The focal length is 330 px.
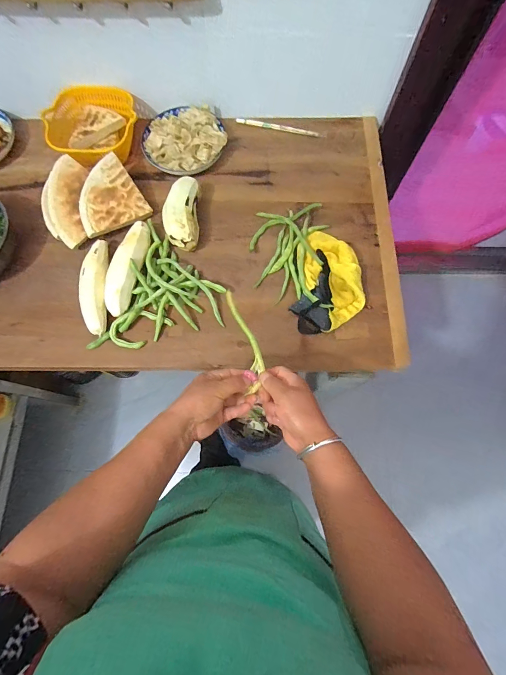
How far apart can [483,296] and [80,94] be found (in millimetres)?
1449

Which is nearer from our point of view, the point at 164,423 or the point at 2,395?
the point at 164,423

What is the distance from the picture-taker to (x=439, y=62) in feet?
2.03

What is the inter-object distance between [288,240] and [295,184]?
0.14 m

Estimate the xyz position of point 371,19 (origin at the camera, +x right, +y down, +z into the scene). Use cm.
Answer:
(22.1, -59.3, 60.9)

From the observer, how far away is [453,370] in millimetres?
1283

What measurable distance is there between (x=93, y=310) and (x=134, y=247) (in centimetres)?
13.5

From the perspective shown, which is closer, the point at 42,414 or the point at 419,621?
the point at 419,621

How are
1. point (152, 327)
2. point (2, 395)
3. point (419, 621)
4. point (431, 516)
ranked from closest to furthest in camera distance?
1. point (419, 621)
2. point (152, 327)
3. point (2, 395)
4. point (431, 516)

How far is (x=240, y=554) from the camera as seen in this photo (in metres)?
0.31

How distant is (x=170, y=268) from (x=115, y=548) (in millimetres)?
459

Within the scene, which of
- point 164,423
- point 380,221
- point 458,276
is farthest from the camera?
point 458,276

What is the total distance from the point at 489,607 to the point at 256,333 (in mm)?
1280

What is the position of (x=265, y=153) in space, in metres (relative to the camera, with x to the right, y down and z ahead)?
(0.027, -0.403, 0.715)

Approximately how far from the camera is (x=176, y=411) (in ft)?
1.27

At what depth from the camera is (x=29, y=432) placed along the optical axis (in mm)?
1062

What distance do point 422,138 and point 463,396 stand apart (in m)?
0.94

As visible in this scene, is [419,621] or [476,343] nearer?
[419,621]

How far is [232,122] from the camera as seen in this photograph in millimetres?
744

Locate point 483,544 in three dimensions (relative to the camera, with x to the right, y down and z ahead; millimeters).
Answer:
(787, 705, 1110)

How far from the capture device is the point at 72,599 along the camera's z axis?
266 mm

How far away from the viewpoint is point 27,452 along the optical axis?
1.07m

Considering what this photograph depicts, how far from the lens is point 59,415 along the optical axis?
1.13 metres
